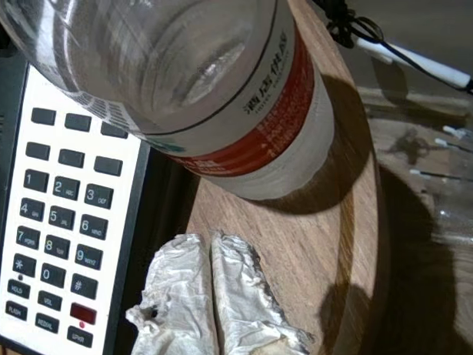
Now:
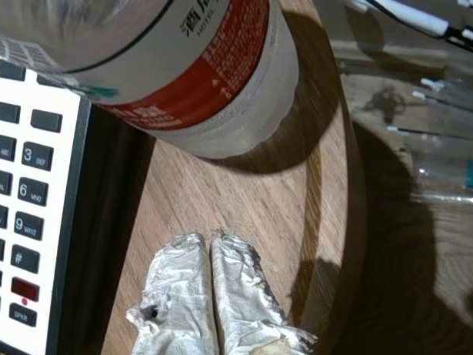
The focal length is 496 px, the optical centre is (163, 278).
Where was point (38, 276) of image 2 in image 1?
[96, 301]
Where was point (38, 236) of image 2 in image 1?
[97, 266]
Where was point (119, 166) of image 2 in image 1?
[170, 208]
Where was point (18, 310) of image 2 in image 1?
[76, 333]
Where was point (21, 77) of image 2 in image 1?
[86, 128]
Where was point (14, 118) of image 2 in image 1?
[79, 164]
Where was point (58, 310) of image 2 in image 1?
[113, 333]
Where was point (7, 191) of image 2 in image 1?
[70, 226]
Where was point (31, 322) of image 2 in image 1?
[88, 343]
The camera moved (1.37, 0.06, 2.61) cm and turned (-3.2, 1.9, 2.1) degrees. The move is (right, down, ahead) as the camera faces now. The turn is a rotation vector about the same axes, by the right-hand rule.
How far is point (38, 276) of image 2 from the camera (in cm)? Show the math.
Match in image 1: (96, 301)
Lens distortion: small
With the camera's turn undone = (96, 301) rotated by (3.2, -1.9, -2.1) degrees = (80, 276)
Shift in x = 80 - 38 = 42 px
Pixels from centre = 80 - 163 = -83 px
Depth = (focal length * move right - pixels from centre * move ahead) / shift = (496 * 1.37 - (-83) * 2.61) / 42 = (679.52 - (-216.63)) / 42 = 896.15 / 42 = 21.3 cm
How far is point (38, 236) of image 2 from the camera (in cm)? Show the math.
Match in image 1: (97, 266)
Lens distortion: small
With the camera's turn undone = (97, 266) rotated by (3.2, -1.9, -2.1) degrees = (79, 241)
Shift in x = 79 - 38 = 41 px
Pixels from centre = 79 - 163 = -84 px
Depth = (focal length * move right - pixels from centre * move ahead) / shift = (496 * 1.37 - (-84) * 2.61) / 41 = (679.52 - (-219.24)) / 41 = 898.76 / 41 = 21.9 cm
